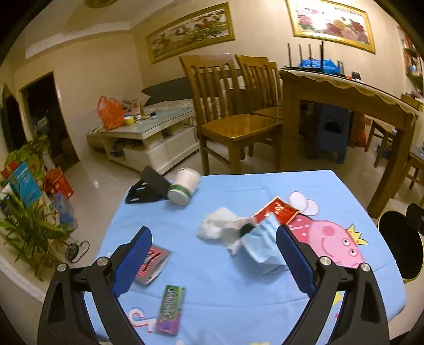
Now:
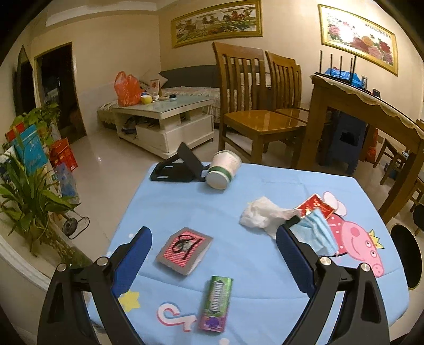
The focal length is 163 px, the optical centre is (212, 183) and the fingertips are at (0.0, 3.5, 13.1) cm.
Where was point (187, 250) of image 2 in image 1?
[147, 263]
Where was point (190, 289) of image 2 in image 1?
[152, 296]
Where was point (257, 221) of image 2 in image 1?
[211, 233]
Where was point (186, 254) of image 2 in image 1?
[146, 266]
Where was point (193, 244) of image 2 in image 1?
[152, 257]
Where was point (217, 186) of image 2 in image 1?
[180, 202]
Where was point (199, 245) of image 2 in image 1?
[157, 258]
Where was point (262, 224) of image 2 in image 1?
[215, 235]
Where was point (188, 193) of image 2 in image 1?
[155, 212]
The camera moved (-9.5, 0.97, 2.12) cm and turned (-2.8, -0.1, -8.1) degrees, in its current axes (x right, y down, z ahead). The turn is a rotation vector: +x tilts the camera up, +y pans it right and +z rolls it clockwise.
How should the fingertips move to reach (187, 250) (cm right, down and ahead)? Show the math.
Same point in image 1: (147, 263)
Lens distortion: too large to triangulate
Depth ≈ 22.8 cm
Right of the camera ≈ -3.8 cm
Down from the camera ≈ 10.1 cm
Offset = (right, down, depth) − fingertips = (-3.8, 10.1, 22.8) − (0.0, 3.5, 13.1) = (-3.8, 6.6, 9.7) cm
Between the fingers? no
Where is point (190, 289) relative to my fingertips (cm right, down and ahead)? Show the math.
Same point in image 1: (152, 296)
Lens distortion: too large to triangulate
Depth ≈ 20.1 cm
Right of the camera ≈ -3.2 cm
Down from the camera ≈ 15.6 cm
Offset = (right, down, depth) − fingertips = (-3.2, 15.6, 20.1) − (0.0, 3.5, 13.1) = (-3.2, 12.1, 7.0) cm
Between the fingers? no
